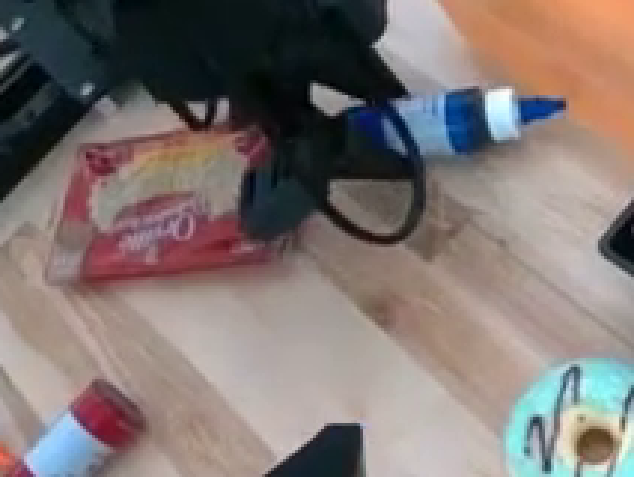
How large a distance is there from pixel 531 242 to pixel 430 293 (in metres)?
0.061

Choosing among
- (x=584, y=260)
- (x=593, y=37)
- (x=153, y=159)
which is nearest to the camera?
(x=584, y=260)

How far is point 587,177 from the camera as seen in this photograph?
1.679ft

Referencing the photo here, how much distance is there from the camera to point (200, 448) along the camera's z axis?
1.770 ft

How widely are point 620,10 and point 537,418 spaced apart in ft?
0.841

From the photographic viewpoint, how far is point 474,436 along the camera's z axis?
473mm

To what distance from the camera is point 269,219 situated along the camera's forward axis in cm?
47.8

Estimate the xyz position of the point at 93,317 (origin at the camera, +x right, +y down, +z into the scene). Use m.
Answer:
(-0.137, 0.050, 0.618)

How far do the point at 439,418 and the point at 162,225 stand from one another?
0.726ft

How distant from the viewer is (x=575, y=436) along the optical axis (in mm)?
430

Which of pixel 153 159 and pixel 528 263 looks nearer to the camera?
pixel 528 263

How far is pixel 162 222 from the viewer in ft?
1.999

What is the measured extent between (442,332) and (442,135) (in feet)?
0.353

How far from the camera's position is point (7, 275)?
2.196 ft

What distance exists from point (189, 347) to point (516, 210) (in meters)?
0.207

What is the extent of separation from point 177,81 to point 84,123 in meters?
0.321

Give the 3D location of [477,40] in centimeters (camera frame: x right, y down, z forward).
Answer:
(9.4, -11.3, 55.7)

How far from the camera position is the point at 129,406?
21.96 inches

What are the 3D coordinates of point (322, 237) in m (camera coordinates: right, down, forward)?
(0.005, 0.000, 0.570)

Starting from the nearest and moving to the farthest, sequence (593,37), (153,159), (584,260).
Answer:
(584,260), (593,37), (153,159)

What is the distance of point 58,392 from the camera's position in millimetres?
603
